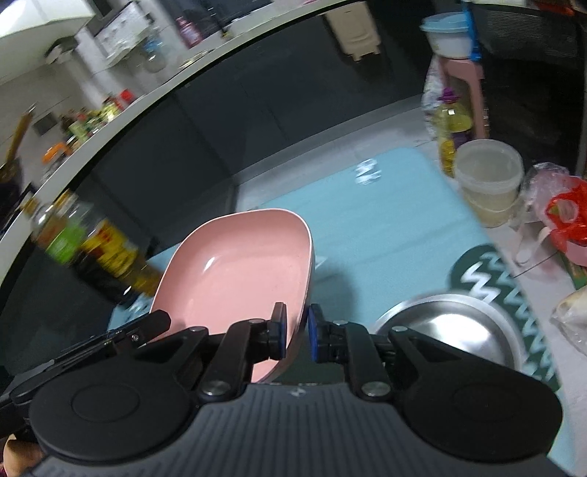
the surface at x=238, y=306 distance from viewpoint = 7.2 inches
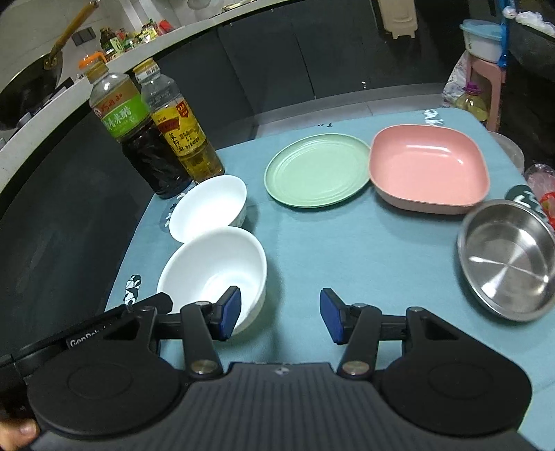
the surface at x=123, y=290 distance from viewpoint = 12.1 inches
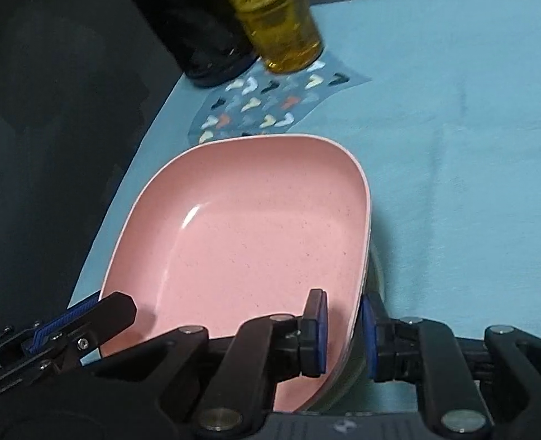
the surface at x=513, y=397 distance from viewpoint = 2.4 inches
